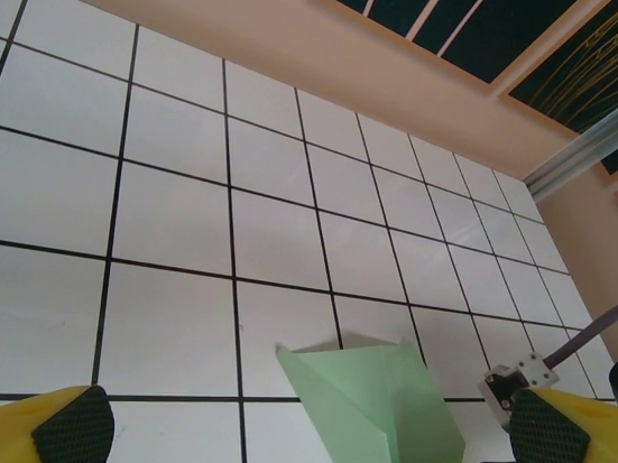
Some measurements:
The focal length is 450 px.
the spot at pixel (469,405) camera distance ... 17.2 inches
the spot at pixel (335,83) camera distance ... 24.1 inches
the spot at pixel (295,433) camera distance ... 12.8 inches
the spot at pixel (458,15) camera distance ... 22.1 inches
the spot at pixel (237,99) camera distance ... 19.9 inches
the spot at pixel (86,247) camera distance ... 12.5 inches
